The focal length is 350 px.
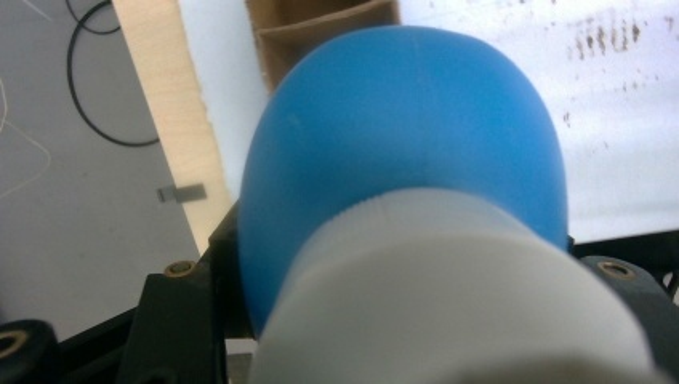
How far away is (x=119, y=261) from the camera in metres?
1.28

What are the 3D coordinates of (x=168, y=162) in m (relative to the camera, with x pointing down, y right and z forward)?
(-0.041, -0.231, 0.468)

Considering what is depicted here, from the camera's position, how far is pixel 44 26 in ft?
3.45

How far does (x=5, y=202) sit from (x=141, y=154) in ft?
1.87

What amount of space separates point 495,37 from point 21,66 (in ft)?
4.56

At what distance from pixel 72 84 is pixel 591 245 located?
55.38 inches

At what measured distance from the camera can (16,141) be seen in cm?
116.4

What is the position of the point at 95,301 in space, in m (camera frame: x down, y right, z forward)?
(0.424, -0.949, 1.338)

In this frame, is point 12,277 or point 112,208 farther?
point 12,277

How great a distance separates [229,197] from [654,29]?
0.52 metres

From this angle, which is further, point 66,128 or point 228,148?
point 66,128

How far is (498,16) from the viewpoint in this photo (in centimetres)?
37.0

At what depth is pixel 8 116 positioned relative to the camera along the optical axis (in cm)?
113.9

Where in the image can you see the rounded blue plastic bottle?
[401, 151]

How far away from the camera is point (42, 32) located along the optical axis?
105.6 cm

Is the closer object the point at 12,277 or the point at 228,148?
the point at 228,148

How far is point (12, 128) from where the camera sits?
3.780 feet

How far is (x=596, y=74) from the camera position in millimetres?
379
